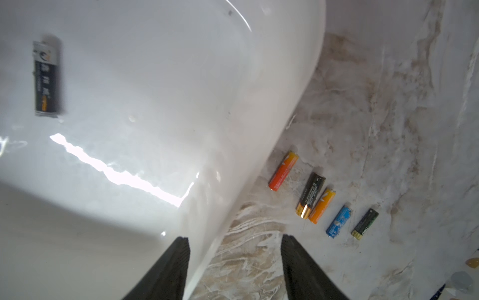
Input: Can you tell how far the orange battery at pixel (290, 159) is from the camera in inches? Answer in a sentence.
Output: The camera sees the orange battery at pixel (290, 159) at a depth of 6.7in.
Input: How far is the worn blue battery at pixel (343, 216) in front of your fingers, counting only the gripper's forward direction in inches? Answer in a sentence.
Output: Only counting the approach direction, the worn blue battery at pixel (343, 216) is forward of the fingertip plane by 3.6in.
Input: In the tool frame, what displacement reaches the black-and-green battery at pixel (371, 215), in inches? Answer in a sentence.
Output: Using the gripper's own axes, the move from the fingertips to the black-and-green battery at pixel (371, 215) is 7.0in right, 3.3in down and 4.0in forward.
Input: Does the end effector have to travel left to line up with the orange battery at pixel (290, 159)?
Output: No.
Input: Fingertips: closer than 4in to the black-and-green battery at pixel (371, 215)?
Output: No.
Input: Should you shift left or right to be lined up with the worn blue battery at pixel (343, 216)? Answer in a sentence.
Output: Relative to my fingers, the worn blue battery at pixel (343, 216) is on my right.
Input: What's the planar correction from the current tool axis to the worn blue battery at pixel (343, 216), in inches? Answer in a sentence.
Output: Aligning the claw with the worn blue battery at pixel (343, 216) in gripper coordinates takes 5.3in right and 3.0in down.
